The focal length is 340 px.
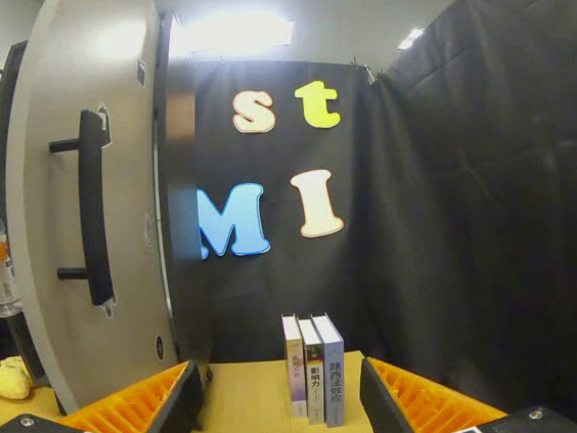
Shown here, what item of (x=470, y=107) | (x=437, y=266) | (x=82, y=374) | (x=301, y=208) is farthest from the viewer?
(x=301, y=208)

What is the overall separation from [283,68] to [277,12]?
160.6cm

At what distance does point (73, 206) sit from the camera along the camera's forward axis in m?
0.208

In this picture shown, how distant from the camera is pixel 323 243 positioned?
1.204m

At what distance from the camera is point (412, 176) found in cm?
107.3

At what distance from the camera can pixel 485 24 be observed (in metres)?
0.600

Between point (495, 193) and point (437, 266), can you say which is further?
point (437, 266)

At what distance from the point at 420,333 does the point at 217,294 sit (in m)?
0.718

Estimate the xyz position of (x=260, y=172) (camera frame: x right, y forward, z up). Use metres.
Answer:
(-0.107, 1.241, 0.191)

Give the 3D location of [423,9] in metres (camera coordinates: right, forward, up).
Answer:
(1.204, 2.165, 2.057)

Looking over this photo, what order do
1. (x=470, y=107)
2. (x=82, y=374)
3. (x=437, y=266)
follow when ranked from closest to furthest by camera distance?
(x=82, y=374), (x=470, y=107), (x=437, y=266)

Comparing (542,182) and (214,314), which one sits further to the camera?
(214,314)

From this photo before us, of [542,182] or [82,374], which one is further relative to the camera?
[542,182]

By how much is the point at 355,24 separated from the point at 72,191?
124.06 inches

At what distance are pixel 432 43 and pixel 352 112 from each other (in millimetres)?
547

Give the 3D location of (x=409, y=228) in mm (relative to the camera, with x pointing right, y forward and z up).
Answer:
(420, 1079, -48)

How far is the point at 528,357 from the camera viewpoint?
0.553 metres

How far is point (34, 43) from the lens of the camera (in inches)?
5.32

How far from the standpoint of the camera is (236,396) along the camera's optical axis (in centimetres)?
70.8

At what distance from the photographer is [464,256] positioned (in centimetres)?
82.2

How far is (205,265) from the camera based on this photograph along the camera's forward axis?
3.730ft

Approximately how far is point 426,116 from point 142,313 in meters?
1.014

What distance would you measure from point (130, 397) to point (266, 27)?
322.9cm
